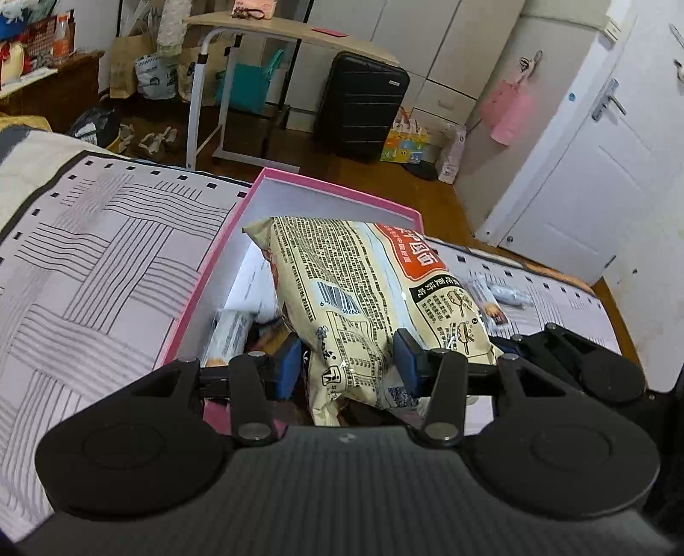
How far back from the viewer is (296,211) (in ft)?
1.35

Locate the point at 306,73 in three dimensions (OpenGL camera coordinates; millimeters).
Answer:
(-197, 959, -1401)

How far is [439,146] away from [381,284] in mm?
1805

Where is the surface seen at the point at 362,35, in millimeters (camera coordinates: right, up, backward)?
(82, 1116, -1276)

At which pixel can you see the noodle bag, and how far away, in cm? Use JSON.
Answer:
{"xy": [376, 308], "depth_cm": 17.1}

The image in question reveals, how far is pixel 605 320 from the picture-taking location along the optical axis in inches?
22.71

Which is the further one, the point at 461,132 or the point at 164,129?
the point at 461,132

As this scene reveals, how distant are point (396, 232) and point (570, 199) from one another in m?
1.47

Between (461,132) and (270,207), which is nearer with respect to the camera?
(270,207)

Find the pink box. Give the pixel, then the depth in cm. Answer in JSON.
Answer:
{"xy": [205, 295], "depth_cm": 25.8}

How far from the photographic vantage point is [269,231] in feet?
0.64

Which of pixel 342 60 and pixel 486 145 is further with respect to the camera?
pixel 486 145

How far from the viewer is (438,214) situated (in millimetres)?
1518

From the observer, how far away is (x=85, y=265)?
0.30 meters

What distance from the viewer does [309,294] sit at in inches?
6.36

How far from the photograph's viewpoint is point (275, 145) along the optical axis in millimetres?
1480

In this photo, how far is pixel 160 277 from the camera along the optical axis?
0.33 m

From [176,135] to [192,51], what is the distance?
0.40 metres

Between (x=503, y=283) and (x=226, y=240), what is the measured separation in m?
0.48
